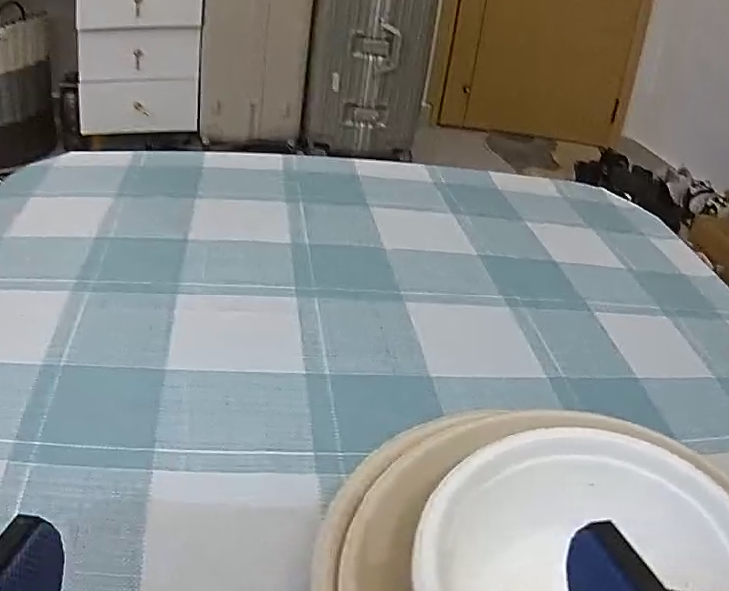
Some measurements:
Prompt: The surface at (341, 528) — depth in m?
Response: 0.217 meters from the camera.

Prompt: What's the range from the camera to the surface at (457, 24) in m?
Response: The depth is 2.134 meters.

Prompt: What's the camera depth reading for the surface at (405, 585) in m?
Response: It's roughly 0.197 meters from the lens.

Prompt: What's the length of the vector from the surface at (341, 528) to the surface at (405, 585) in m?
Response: Roughly 0.034 meters in a straight line.

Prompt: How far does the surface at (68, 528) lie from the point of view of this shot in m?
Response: 0.230 meters or so.

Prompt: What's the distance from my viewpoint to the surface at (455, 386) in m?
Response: 0.353 meters.

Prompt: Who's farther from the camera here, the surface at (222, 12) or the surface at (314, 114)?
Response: The surface at (314, 114) is farther.

